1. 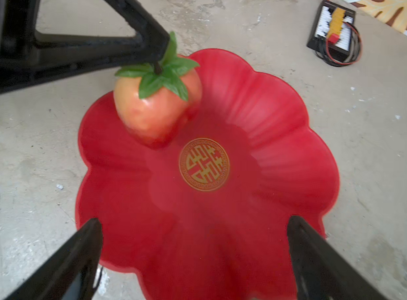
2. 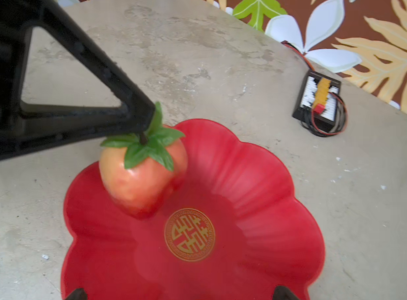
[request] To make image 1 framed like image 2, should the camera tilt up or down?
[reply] up
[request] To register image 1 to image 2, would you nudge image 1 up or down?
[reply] down
